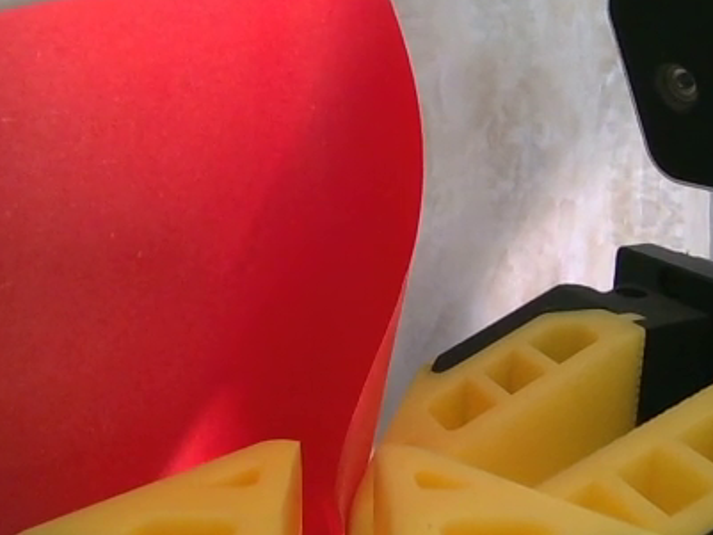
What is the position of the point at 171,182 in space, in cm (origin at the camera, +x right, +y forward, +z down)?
(-2.7, 10.3, -1.3)

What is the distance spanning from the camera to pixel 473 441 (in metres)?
0.10

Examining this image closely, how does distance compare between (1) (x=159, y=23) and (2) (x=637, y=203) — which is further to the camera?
(2) (x=637, y=203)

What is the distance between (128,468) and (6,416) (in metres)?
0.02

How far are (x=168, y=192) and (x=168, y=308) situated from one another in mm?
17

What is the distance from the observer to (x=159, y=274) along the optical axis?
102 millimetres

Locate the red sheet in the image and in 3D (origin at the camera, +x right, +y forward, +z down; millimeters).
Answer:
(132,251), at (-32, 98, -2)

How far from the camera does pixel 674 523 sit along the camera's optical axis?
82mm

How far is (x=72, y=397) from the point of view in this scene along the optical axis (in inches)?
3.61

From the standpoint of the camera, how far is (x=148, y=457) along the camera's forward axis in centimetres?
10.3

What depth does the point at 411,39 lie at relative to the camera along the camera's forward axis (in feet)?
0.53

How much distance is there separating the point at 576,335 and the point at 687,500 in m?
0.03

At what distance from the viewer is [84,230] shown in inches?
3.59

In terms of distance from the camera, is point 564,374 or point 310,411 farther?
point 310,411

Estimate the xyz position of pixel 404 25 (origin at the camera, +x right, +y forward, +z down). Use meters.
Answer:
(0.011, 0.157, -0.055)

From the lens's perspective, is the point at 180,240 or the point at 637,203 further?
the point at 637,203

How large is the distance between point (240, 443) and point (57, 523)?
0.05 m

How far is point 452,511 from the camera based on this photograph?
73 millimetres
